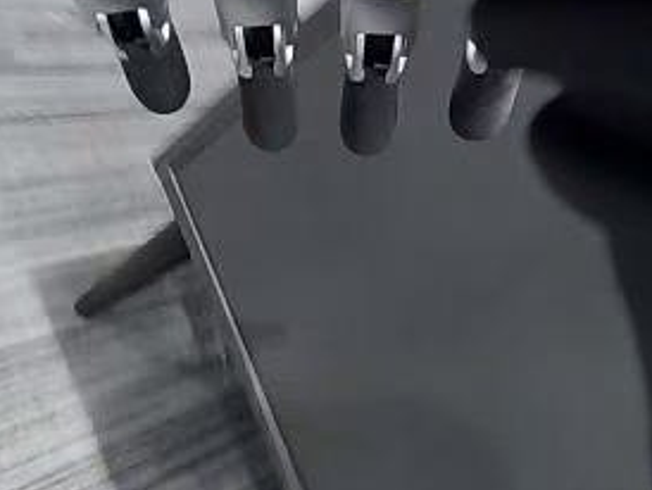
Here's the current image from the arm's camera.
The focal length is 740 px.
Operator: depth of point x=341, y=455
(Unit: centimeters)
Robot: That's 48.9 cm.
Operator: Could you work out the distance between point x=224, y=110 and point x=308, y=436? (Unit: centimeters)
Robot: 23.8 cm
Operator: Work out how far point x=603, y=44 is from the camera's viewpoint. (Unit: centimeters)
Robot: Point x=603, y=44 sits about 6.4 cm away.
